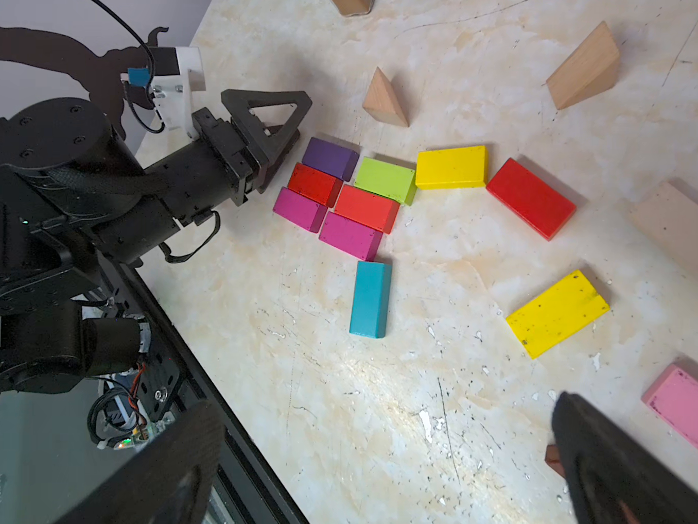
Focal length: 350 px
Q1. What is the real-world size of the red block at (529, 197) at its longest, in millimeters? A rough figure will do. Answer in a sentence.
A1. The estimate for the length of the red block at (529, 197) is 61 millimeters.

Q2. In the actual world, the yellow block at (571, 302) is how far from the red block at (529, 197), in millimeters? A rough figure will do. Answer in a sentence.
A2. Going straight from the yellow block at (571, 302) to the red block at (529, 197) covers 76 millimeters.

Q3. Tell me if the red block at (529, 197) would slide into a 15 millimeters opening without touching the sides. (yes/no)
A3. No

Q4. What's the depth to the red block at (529, 197), in millimeters? A rough figure will do. Answer in a sentence.
A4. The image puts the red block at (529, 197) at a depth of 265 millimeters.

